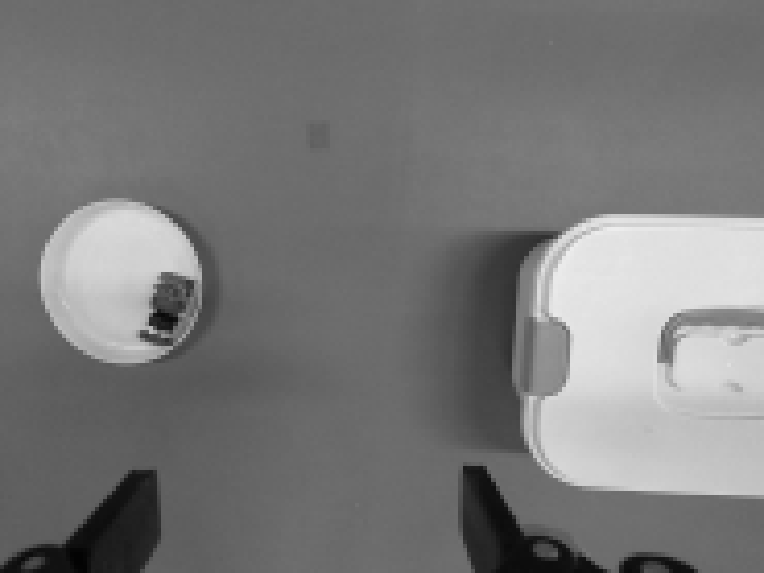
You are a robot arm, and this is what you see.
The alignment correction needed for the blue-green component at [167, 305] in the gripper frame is 18.5 centimetres left and 0.4 centimetres up.
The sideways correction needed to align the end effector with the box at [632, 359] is 25.1 centimetres right.
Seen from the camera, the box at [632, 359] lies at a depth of 42.8 centimetres.
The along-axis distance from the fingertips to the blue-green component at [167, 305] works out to 39.6 centimetres.
